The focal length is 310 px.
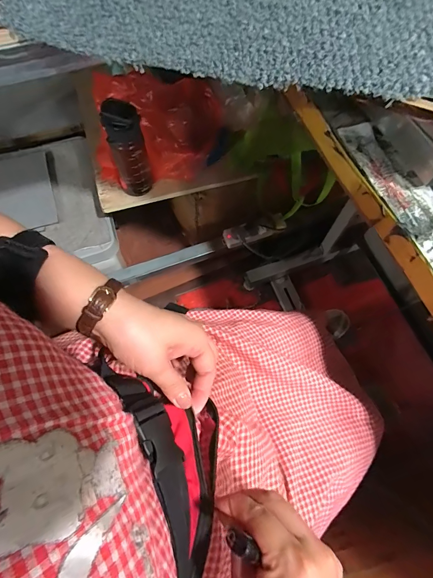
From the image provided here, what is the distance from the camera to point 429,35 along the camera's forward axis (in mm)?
273

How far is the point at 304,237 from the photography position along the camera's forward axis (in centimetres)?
103.9

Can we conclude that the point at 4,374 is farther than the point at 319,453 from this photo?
No

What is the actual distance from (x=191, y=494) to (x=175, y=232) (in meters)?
0.991

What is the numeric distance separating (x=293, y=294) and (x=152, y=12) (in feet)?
2.988

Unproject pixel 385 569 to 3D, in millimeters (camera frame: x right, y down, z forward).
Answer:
(246, 408, 465)

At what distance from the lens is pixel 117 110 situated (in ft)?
1.878

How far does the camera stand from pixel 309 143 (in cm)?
74.1

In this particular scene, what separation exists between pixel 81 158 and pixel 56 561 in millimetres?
991

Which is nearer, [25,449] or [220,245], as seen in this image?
[25,449]

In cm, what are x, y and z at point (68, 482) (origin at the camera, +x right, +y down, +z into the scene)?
(-5.8, 7.6, 12.4)

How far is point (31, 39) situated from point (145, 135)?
0.336 meters

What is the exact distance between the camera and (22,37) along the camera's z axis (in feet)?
1.072

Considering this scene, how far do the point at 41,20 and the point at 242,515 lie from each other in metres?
0.495

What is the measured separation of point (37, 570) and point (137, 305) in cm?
16.3

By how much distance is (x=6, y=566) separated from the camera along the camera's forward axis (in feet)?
0.331

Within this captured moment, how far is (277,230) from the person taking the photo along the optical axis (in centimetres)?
91.5

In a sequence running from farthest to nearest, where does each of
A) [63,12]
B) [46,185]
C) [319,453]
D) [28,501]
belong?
[46,185] → [319,453] → [63,12] → [28,501]

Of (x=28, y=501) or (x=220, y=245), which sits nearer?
(x=28, y=501)

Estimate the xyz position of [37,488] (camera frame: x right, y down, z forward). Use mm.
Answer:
(-65, 72, 114)

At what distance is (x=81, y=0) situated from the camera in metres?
0.321

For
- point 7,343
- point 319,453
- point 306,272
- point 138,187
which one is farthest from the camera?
point 306,272

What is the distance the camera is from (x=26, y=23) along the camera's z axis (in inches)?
12.51
